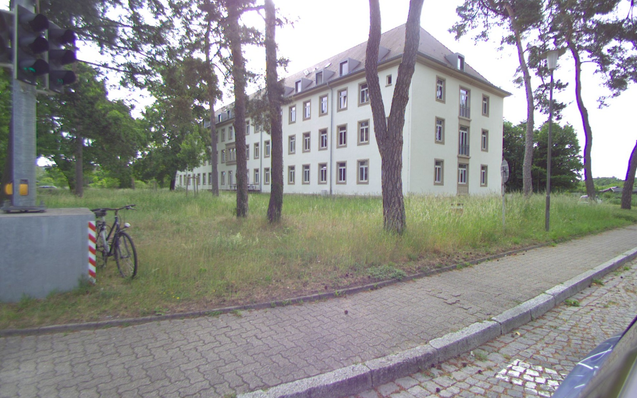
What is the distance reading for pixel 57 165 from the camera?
3640 cm

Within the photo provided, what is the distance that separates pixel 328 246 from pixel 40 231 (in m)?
4.69

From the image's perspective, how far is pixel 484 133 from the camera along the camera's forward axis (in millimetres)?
34487

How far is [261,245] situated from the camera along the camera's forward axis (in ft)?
23.5

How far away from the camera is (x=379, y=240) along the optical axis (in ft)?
21.9

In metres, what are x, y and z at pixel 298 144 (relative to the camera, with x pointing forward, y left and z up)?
(39.25, 2.38, 6.03)

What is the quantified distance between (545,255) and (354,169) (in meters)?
24.7

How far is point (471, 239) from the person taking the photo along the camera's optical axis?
7.96 metres

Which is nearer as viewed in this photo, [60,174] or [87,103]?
[87,103]

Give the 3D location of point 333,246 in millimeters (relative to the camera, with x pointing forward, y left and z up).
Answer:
(6660, -285, -900)

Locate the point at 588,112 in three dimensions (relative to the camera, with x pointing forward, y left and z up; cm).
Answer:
(2803, -2233, 685)

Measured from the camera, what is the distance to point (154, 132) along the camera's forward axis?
157 ft

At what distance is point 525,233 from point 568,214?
174 inches

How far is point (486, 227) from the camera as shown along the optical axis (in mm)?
8548

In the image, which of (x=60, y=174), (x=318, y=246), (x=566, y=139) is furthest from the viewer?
(x=566, y=139)

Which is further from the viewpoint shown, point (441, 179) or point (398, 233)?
point (441, 179)

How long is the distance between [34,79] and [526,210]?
40.7ft

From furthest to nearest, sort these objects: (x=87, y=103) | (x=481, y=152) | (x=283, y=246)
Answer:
(x=481, y=152)
(x=87, y=103)
(x=283, y=246)

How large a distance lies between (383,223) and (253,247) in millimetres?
2694

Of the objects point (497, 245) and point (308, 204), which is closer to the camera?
point (497, 245)

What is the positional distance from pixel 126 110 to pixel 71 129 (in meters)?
4.60

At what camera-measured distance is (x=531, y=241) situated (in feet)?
28.8

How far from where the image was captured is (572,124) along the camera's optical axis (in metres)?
67.2
